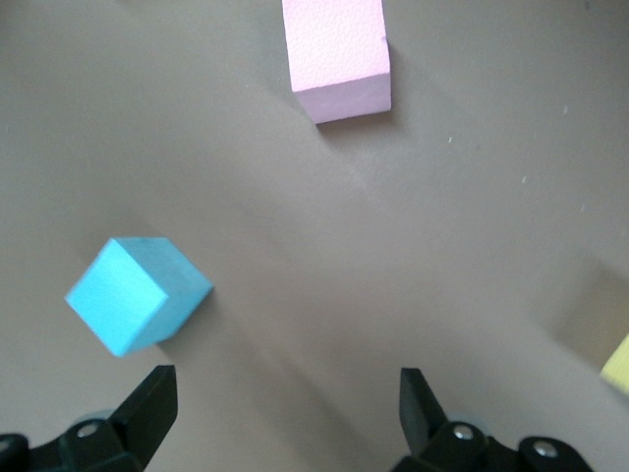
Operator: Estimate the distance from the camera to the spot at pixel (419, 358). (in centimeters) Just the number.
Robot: 28.1
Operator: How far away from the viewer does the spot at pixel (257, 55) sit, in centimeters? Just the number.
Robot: 30.6
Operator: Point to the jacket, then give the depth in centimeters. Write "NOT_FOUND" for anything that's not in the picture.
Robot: NOT_FOUND
